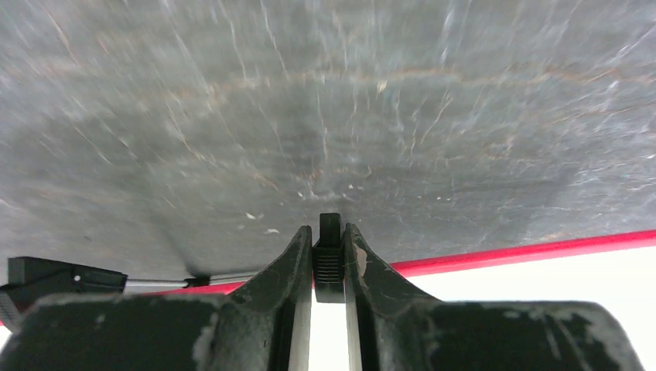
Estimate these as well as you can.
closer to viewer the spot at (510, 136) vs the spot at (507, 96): the spot at (507, 96)
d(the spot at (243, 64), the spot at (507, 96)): 0.114 meters
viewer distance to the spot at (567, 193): 0.221 meters
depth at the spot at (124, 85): 0.134 meters
